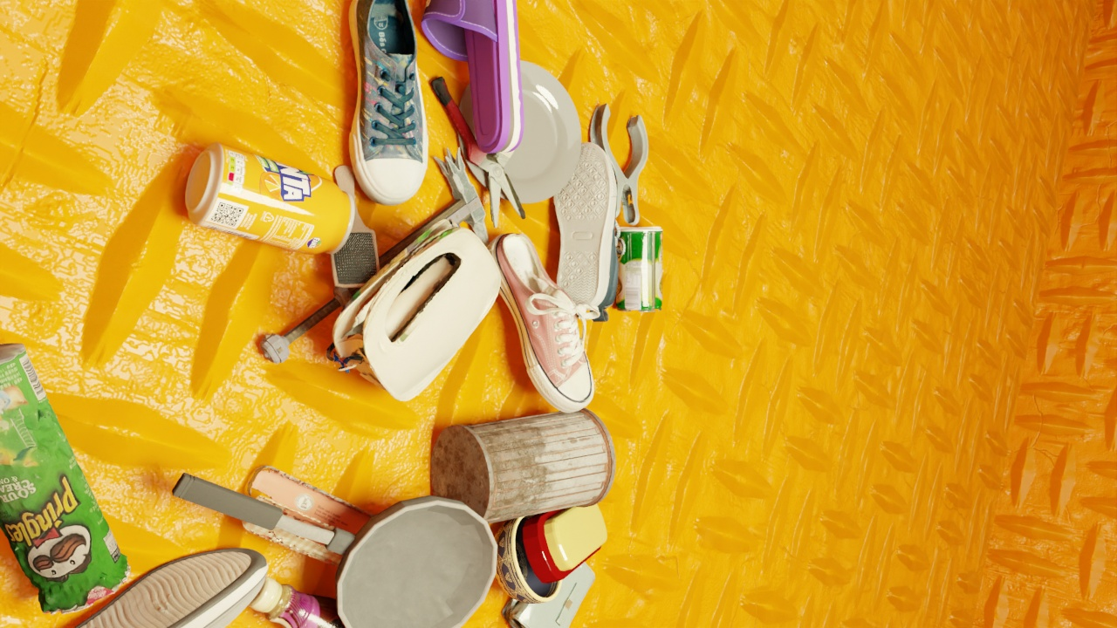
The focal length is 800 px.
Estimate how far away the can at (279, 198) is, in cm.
77.6
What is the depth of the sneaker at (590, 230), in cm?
107.1
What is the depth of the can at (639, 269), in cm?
115.3
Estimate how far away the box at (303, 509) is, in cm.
85.6
